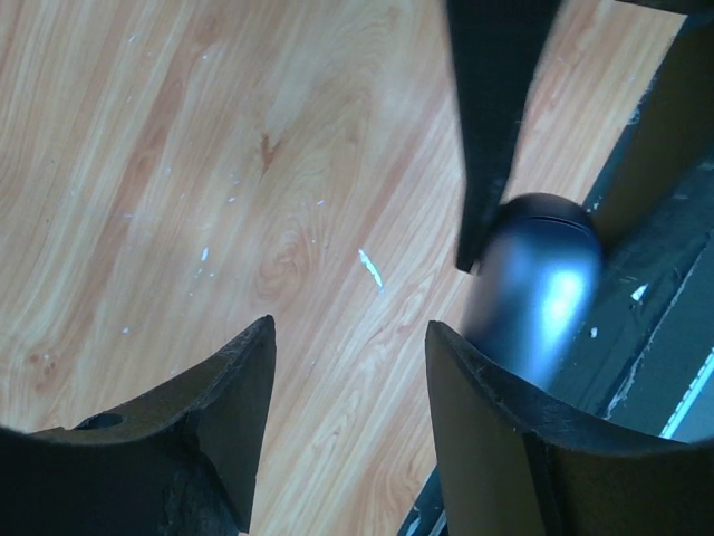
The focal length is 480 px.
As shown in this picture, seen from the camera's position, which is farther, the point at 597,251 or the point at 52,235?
the point at 52,235

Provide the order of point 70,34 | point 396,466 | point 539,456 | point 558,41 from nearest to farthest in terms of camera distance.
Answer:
point 539,456 → point 70,34 → point 558,41 → point 396,466

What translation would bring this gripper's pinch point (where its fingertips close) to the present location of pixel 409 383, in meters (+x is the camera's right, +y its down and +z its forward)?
(0.039, 0.062, 0.189)

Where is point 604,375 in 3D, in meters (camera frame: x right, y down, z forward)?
(0.185, 0.080, 0.359)

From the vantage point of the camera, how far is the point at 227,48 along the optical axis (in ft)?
0.914

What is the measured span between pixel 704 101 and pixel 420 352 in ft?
0.846

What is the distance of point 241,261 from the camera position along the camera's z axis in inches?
12.00

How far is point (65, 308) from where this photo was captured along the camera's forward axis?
29.5cm

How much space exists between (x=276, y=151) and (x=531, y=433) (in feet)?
0.839

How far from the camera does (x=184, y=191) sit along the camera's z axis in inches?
11.47

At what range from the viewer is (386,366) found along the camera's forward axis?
0.333 m

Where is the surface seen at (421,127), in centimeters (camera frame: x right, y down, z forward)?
(4.0, -8.8, 30.4)

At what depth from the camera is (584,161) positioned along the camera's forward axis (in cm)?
32.3

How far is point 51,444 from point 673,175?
0.111m

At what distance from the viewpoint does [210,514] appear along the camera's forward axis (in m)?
0.079

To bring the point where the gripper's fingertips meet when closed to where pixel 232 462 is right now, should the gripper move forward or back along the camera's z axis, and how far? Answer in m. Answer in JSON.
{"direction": "back", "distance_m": 0.056}

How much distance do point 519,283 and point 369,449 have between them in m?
0.264

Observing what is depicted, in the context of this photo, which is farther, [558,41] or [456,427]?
[558,41]

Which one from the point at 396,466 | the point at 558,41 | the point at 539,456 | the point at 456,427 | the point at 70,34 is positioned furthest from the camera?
the point at 396,466

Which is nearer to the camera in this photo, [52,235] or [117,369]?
[52,235]

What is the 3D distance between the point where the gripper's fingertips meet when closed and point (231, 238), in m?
0.174

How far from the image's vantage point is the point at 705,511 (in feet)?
0.122

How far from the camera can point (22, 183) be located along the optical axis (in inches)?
10.92

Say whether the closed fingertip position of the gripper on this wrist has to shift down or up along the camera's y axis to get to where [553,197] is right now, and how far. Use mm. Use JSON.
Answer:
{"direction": "up", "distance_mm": 37}

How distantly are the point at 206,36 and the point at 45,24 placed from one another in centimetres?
8.7

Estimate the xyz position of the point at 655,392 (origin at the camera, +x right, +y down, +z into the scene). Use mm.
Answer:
(228, 95, 366)

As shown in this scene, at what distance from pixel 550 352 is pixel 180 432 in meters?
0.090
